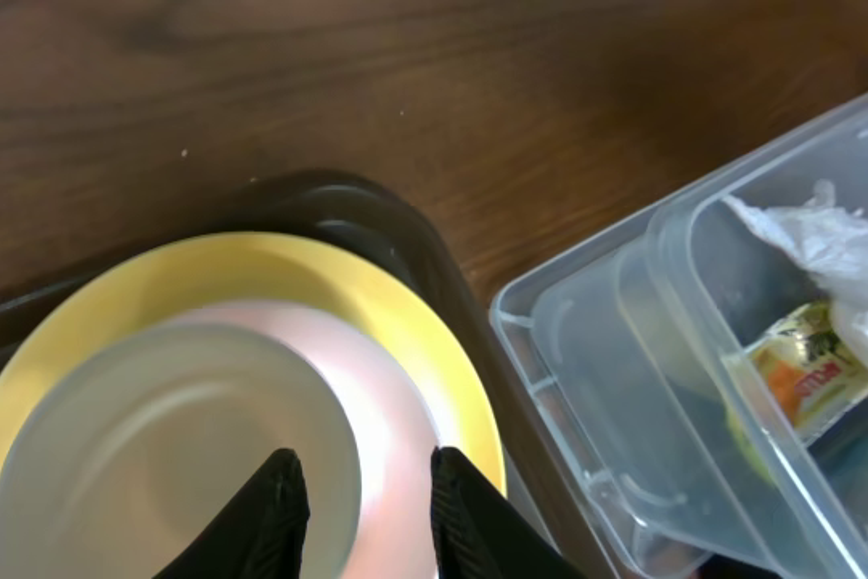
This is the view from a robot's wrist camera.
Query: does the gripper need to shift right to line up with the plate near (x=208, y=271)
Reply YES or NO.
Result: NO
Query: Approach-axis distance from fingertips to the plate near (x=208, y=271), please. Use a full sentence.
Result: Projected onto the approach axis, the distance from the fingertips to the plate near (x=208, y=271) comes to 11.5 cm.
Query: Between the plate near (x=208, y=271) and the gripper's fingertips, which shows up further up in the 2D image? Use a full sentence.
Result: The plate near (x=208, y=271) is further up in the 2D image.
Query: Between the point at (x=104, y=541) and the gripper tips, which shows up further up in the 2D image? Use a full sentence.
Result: The gripper tips are further up in the 2D image.
